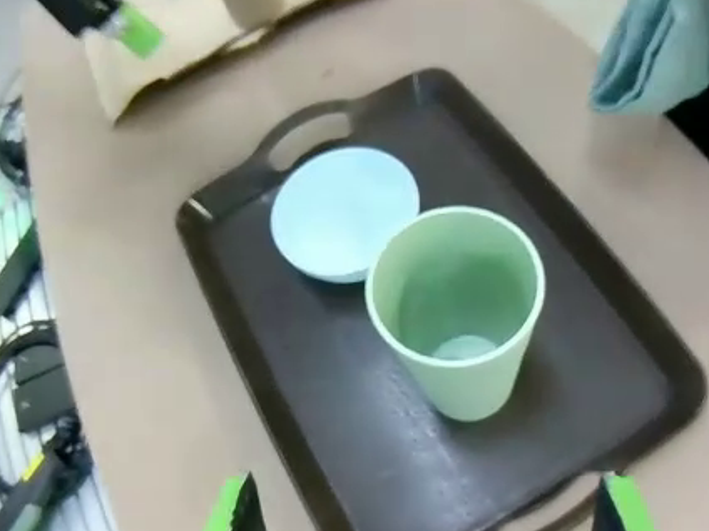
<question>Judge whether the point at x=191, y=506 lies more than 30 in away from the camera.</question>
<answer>No</answer>
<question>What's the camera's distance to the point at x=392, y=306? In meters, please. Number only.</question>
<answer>0.336</answer>
